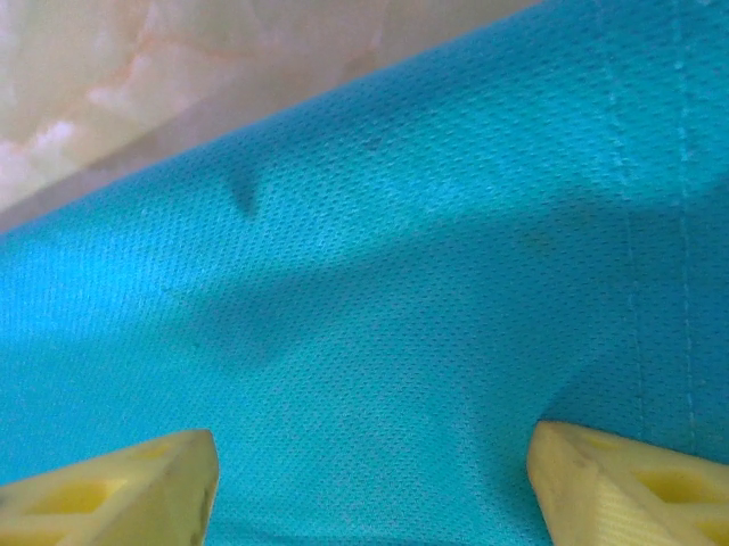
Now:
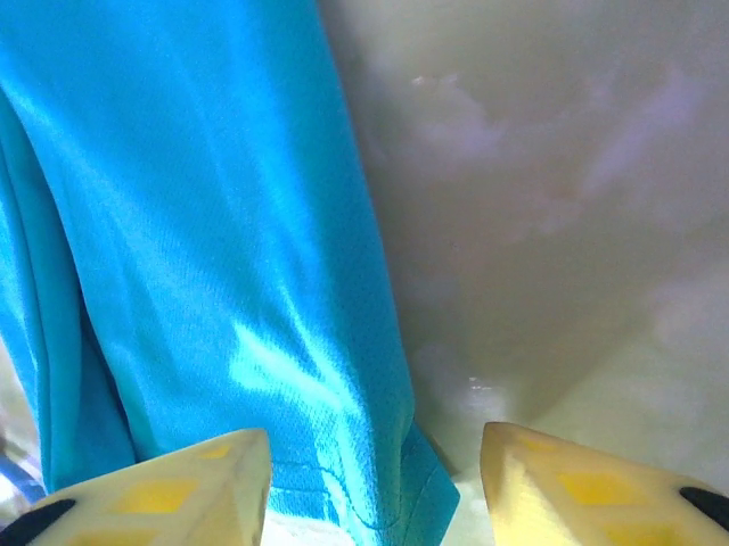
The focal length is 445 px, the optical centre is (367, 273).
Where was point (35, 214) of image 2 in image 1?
out of view
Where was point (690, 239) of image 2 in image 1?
out of view
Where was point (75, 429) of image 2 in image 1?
out of view
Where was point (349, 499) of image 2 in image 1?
out of view
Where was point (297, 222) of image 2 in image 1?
out of view
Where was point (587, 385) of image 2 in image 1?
out of view
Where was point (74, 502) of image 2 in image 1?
on the gripper
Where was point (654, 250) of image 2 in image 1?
out of view
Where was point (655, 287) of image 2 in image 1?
out of view
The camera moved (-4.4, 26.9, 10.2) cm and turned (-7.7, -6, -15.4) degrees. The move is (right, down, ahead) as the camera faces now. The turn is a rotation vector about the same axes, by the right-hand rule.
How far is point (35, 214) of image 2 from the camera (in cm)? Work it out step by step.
In image 1: out of view, so can't triangulate
Depth ≈ 15.3 cm
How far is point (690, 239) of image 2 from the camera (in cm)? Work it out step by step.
In image 1: out of view, so can't triangulate
Depth ≈ 7.6 cm
